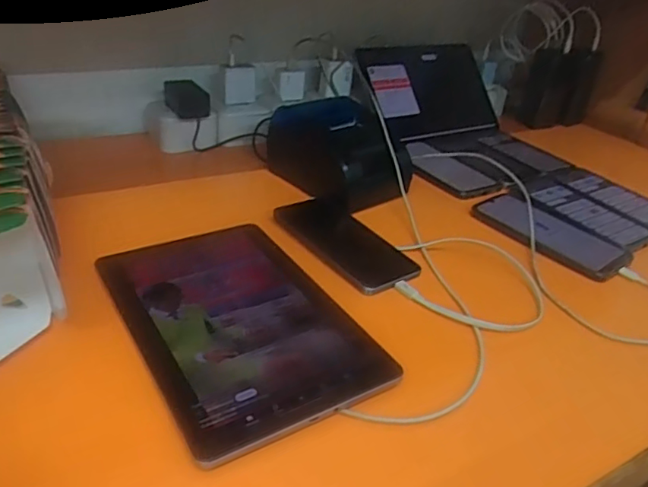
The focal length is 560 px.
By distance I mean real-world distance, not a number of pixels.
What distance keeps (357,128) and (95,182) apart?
37.6cm

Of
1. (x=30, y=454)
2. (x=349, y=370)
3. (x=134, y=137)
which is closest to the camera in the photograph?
(x=30, y=454)

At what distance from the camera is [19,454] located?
0.34m

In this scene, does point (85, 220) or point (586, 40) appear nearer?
point (85, 220)

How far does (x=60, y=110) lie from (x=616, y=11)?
2.832 feet

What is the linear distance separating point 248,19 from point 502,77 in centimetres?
47.2

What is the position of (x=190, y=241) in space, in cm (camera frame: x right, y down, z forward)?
(-13.0, -0.2, 54.4)

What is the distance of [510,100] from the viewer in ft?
3.34

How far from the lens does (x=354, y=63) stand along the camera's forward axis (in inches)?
32.75

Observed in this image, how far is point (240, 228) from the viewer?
570 millimetres

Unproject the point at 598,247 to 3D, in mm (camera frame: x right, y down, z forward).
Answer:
(309, 5, 628)

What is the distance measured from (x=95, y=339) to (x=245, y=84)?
0.46 m

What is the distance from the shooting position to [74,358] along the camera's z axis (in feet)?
1.35

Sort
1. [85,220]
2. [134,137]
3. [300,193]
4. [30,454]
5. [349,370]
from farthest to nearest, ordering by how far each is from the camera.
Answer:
[134,137] > [300,193] > [85,220] > [349,370] > [30,454]

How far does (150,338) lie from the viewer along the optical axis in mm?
428

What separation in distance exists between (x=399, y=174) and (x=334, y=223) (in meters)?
0.10

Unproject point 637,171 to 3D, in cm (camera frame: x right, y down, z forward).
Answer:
(47.9, -11.0, 85.2)

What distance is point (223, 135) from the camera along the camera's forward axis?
2.524 ft

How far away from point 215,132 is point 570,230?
47.1 centimetres

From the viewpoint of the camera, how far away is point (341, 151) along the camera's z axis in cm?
62.9

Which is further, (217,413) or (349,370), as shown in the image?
(349,370)

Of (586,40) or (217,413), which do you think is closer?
(217,413)

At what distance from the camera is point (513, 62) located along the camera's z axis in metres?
0.99
